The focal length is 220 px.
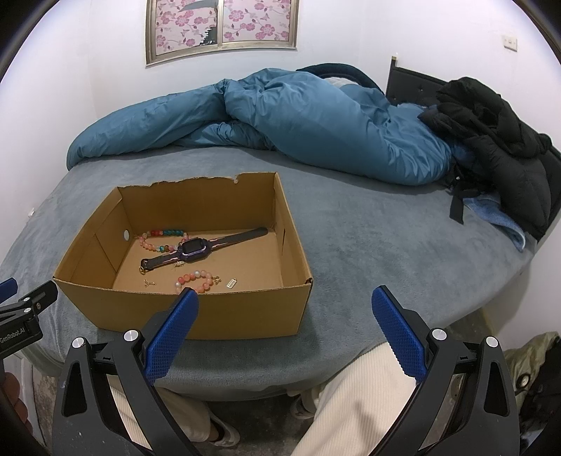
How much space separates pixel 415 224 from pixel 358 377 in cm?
31.7

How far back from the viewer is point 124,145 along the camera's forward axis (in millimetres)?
543

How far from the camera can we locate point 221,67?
1300 millimetres

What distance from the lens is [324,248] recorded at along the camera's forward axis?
0.34m

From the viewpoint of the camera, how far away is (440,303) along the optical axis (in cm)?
25.3

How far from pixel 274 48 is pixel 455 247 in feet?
5.98

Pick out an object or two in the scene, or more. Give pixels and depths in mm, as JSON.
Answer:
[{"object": "teal duvet", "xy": [281, 130], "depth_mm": 483}]

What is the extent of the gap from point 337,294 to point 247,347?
13.5 centimetres

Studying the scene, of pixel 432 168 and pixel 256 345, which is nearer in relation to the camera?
pixel 256 345

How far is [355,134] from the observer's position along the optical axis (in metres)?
0.43

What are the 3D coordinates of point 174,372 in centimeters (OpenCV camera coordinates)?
(-12.2, 15.5, 18.3)

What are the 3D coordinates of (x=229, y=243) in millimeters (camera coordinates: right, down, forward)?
(-81, 15, 322)

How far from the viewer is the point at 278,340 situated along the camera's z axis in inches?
8.71

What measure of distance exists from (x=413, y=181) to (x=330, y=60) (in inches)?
61.40

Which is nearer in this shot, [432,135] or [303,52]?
[432,135]

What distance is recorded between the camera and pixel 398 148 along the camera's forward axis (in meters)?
0.44

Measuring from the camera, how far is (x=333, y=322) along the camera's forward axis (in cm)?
24.4
